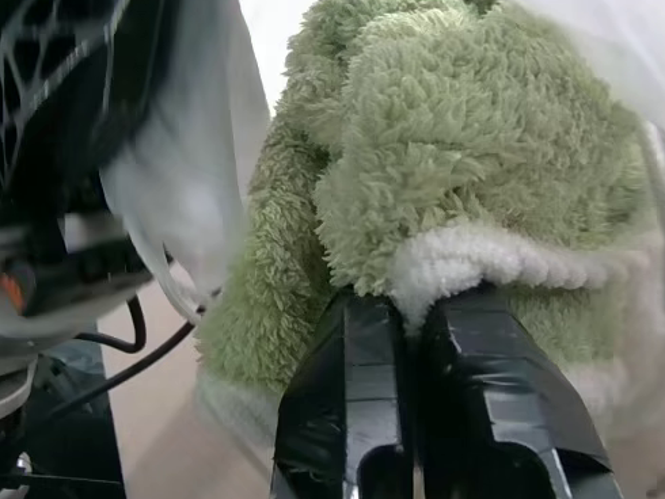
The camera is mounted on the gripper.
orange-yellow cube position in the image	not visible
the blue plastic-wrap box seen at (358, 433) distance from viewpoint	not visible
pixel of the green towel	(462, 163)
